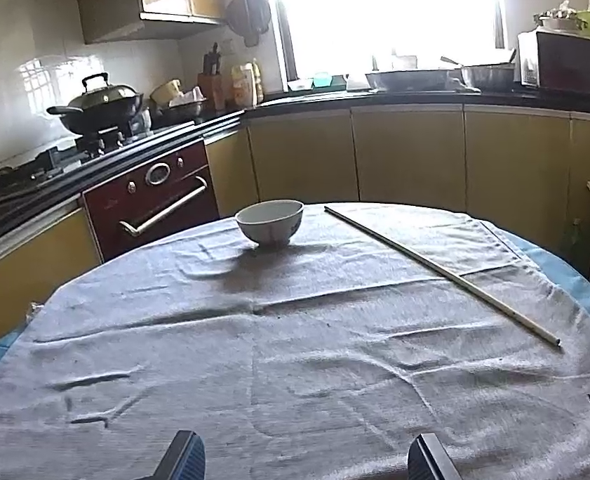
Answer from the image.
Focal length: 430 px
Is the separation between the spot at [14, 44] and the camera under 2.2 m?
Yes
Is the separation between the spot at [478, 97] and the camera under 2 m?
Yes
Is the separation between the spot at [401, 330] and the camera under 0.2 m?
No
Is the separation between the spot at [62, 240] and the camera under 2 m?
Yes
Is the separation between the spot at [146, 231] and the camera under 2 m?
Yes
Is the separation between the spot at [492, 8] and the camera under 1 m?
No
